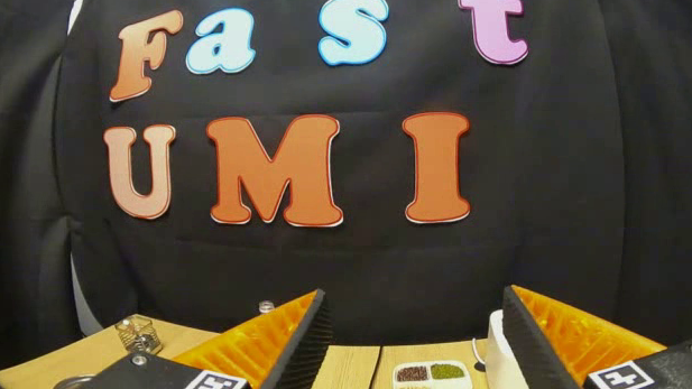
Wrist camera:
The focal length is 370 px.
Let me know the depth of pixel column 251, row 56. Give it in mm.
878

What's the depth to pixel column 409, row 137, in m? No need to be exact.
0.84

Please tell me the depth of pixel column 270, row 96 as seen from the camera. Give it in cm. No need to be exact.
87

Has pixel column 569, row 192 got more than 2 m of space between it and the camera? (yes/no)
No.

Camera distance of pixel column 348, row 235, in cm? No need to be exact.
87

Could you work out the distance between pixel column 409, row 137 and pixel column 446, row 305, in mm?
493

